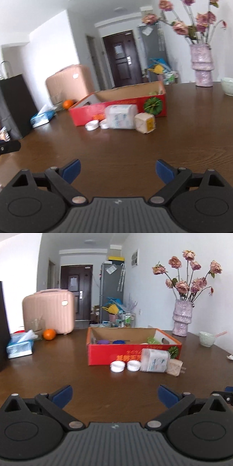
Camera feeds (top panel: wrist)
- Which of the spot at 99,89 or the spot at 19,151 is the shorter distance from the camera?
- The spot at 19,151.
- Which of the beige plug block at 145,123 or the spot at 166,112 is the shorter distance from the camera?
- The beige plug block at 145,123.
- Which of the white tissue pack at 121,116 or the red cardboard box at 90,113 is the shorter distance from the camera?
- The white tissue pack.
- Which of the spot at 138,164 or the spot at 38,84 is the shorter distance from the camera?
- The spot at 138,164.
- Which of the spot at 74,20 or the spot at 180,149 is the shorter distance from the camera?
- The spot at 180,149.
